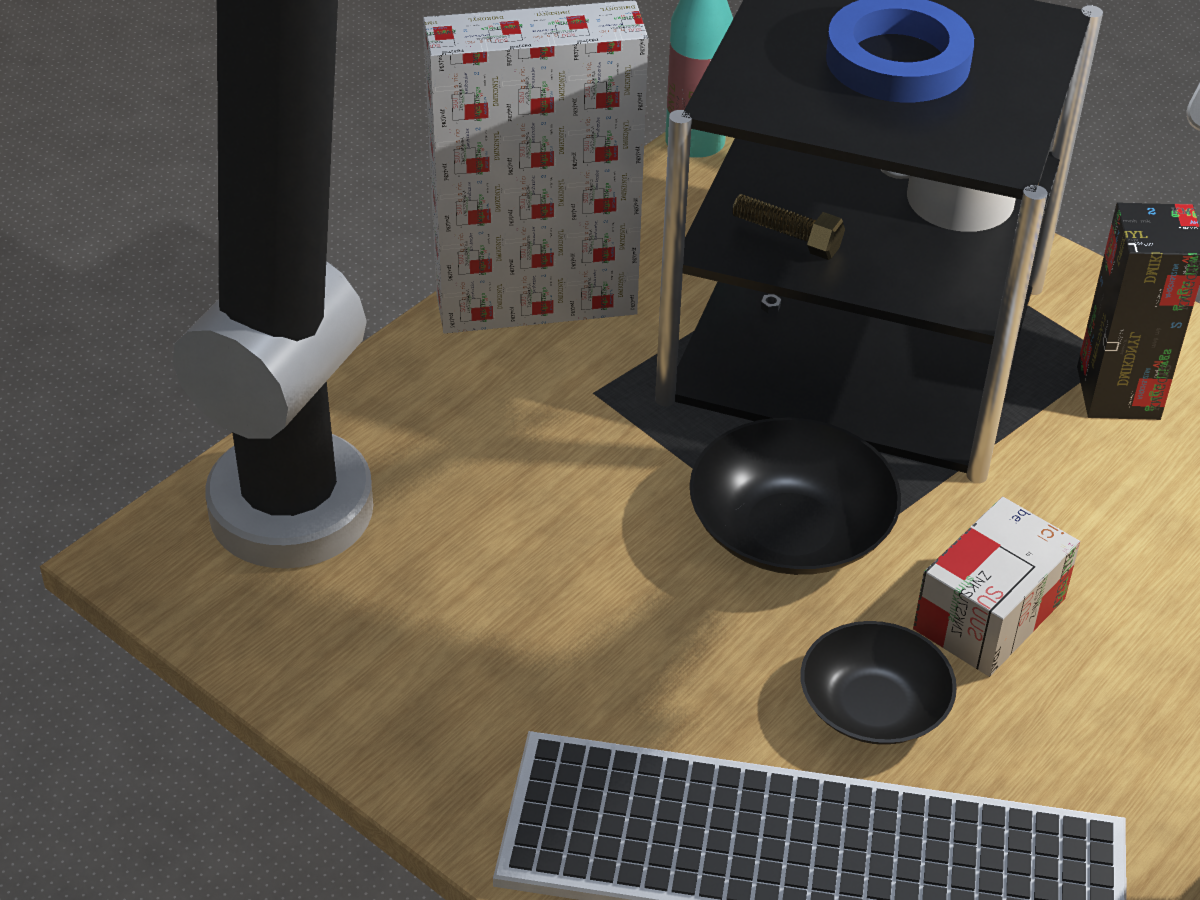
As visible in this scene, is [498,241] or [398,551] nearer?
[398,551]

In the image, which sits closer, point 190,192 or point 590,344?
point 590,344

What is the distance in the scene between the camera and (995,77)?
1642 millimetres

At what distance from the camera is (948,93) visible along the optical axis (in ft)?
5.327

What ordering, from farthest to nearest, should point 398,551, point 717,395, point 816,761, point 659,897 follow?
point 717,395
point 398,551
point 816,761
point 659,897

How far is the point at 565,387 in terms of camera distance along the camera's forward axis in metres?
1.815

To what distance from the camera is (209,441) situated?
2.835m

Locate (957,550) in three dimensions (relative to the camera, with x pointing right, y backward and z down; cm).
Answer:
(27.4, -159.2, 7.7)

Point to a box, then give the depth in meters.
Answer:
(995, 585), 1.567 meters

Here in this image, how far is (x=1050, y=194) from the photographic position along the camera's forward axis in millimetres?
1835

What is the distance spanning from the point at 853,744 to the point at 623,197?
1.729ft

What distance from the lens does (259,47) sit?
1.324m

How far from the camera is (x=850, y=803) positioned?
1486 mm

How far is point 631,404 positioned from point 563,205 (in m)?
0.181

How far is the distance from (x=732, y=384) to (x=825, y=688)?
33.9cm

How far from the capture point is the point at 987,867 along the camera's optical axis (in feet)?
4.751

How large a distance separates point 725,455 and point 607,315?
0.228 meters

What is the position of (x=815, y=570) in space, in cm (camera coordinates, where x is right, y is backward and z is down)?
(16.7, -161.4, 9.4)
